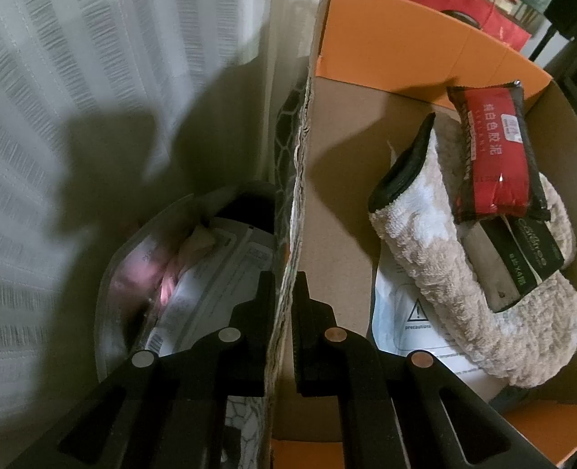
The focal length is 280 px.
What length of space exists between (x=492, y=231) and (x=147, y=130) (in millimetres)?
274

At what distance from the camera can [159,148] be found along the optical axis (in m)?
0.247

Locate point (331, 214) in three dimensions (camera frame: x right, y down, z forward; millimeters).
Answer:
(28, -13, 178)

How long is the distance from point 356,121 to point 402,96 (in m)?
0.066

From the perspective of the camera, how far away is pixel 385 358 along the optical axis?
7.6 cm

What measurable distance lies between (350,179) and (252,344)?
14.1 centimetres

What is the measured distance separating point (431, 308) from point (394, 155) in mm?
116

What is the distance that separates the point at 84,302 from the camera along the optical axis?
24.1cm

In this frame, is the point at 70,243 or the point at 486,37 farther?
the point at 70,243

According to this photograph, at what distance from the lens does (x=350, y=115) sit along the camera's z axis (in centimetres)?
20.6

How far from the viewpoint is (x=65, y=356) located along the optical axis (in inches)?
8.40

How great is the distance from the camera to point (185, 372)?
6.8 cm

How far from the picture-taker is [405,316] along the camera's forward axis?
0.159 meters

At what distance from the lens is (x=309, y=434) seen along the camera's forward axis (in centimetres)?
13.4

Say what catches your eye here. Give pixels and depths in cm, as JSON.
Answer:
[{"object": "cardboard box", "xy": [297, 190], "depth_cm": 9.2}]

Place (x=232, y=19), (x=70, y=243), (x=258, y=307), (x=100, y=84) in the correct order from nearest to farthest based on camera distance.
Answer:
(x=258, y=307) → (x=100, y=84) → (x=232, y=19) → (x=70, y=243)

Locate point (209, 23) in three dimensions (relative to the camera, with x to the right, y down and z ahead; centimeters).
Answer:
(-6.4, -16.8, 17.0)

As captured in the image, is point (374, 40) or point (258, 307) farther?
point (374, 40)
